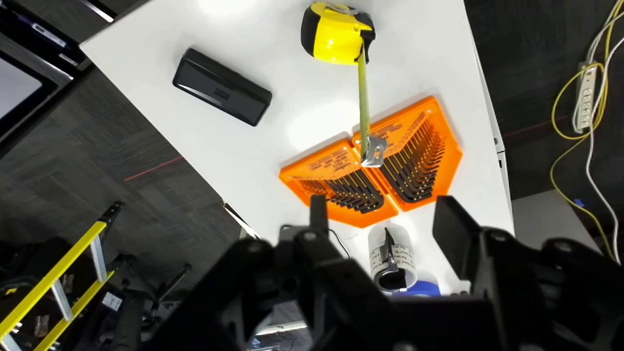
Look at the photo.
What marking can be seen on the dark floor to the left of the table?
There is a thin red line on the floor.
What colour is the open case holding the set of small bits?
The open case is orange.
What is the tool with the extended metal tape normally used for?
Measuring lengths
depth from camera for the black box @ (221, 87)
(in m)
0.46 m
